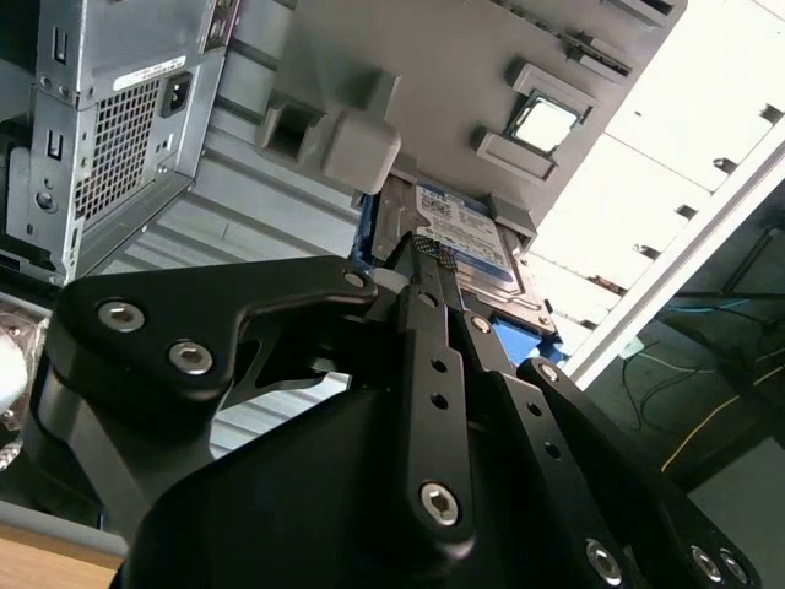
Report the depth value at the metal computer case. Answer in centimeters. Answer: 23.9
